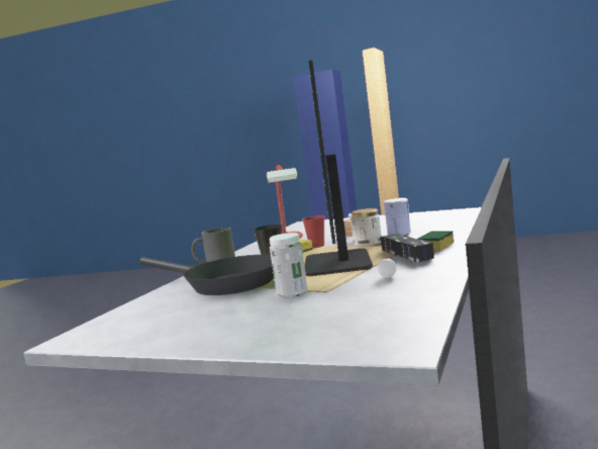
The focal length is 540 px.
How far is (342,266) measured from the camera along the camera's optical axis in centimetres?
131.3

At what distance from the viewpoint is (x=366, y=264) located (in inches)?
51.22

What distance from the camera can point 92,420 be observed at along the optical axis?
229.3 centimetres

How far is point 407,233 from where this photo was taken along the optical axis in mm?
1649

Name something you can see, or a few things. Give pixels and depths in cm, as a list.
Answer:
- cup (315, 231): 162.8 cm
- can (397, 216): 163.6 cm
- monitor (331, 259): 140.8 cm
- box (407, 247): 132.5 cm

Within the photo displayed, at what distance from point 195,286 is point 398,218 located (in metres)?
0.682

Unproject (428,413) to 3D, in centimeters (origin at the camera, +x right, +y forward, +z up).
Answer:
(47.7, 198.0, -69.3)

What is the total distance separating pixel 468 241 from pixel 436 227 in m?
1.073

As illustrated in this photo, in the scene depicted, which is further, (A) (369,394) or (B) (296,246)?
(A) (369,394)

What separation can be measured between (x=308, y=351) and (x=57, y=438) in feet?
5.887

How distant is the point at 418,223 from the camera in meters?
1.827

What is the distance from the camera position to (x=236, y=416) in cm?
215.6

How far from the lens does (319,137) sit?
1063 mm

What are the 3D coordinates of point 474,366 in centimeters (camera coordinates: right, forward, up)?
(75.0, 230.5, -60.7)

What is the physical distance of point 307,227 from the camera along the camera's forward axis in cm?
163.2

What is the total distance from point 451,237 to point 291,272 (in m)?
0.530

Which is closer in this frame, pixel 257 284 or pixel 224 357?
pixel 224 357

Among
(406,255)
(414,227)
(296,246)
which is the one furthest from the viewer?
(414,227)
